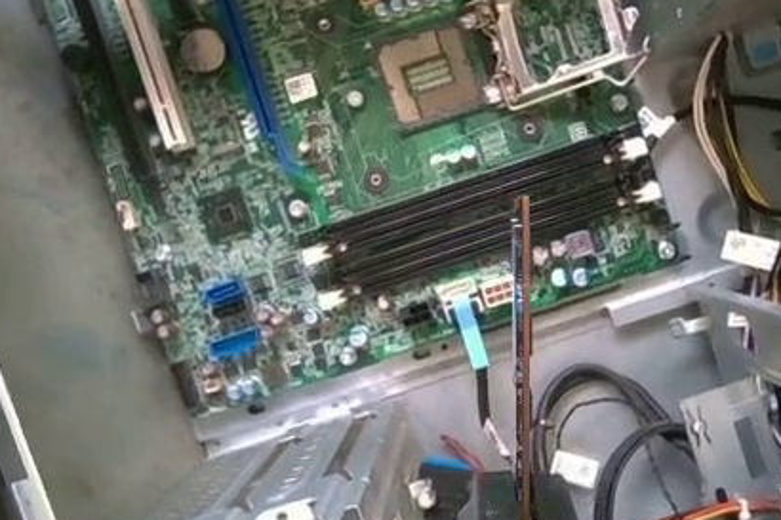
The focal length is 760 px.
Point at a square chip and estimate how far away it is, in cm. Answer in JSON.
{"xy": [427, 71], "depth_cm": 34.8}
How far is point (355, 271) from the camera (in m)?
0.35
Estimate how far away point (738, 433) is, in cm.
31.6
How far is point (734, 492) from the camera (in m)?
0.32
